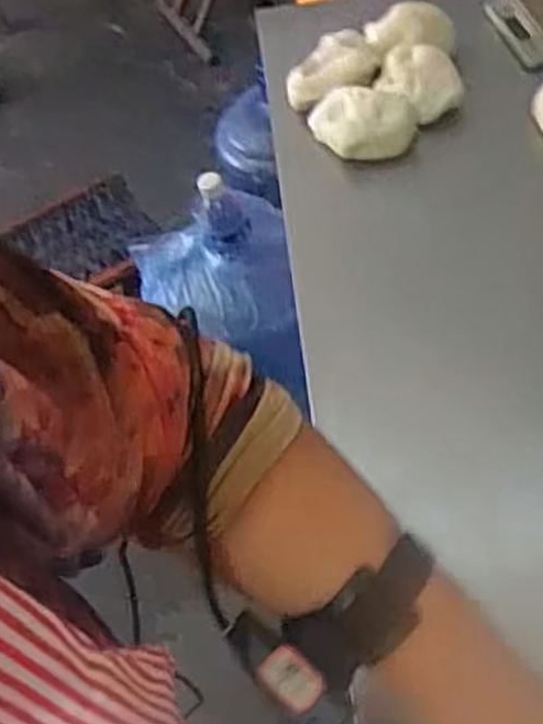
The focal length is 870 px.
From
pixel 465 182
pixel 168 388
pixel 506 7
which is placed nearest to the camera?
pixel 168 388

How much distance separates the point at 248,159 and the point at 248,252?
33.8cm

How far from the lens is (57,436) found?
274 mm

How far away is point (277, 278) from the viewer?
1.256 meters

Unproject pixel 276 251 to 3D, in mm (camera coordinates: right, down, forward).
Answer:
(10, -151, 1253)

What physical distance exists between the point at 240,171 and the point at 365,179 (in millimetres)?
786

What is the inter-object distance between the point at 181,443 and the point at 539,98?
1.821 feet

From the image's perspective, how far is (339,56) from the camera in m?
0.829

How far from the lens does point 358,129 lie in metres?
0.780

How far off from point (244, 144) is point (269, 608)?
49.06 inches

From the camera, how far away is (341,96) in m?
0.807

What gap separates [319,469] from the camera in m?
0.382

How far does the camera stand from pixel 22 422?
0.260 metres

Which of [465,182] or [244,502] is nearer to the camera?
[244,502]

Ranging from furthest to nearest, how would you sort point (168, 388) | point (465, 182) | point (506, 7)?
point (506, 7) → point (465, 182) → point (168, 388)

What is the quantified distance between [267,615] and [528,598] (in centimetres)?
28.5

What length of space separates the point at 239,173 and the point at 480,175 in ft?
2.715

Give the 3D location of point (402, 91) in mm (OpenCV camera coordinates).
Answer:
(121, -242, 825)

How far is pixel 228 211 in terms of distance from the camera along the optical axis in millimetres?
1255

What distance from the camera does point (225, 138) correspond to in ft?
5.109

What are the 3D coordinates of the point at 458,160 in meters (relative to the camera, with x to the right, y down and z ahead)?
(0.168, -0.176, 0.793)

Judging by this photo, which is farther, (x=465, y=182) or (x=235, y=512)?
(x=465, y=182)
